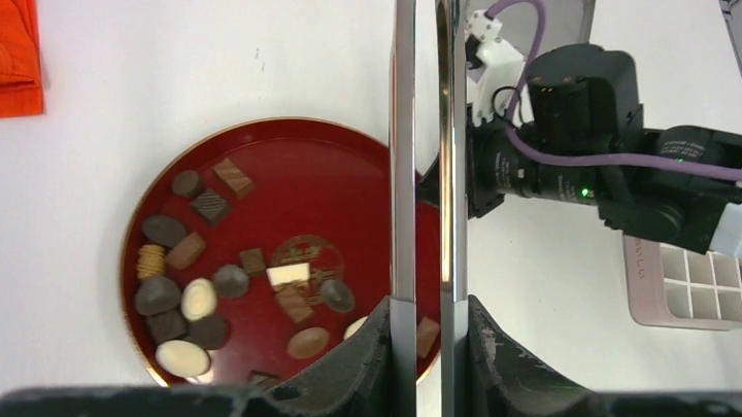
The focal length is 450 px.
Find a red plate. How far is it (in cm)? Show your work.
Location: (312, 215)
Endpoints: (252, 122), (259, 369)
Size in pixels = sqrt((259 - 252)**2 + (369 - 122)**2) = 247 px
Real size ~ 23.7 cm
Distance = focal length * real size / size in pixels = 450 * 23.7 / 247 = 43.2 cm
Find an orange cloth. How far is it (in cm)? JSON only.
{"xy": [19, 102], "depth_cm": 38.4}
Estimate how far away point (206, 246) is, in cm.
40.7
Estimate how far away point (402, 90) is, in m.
0.099
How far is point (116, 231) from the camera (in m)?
0.389
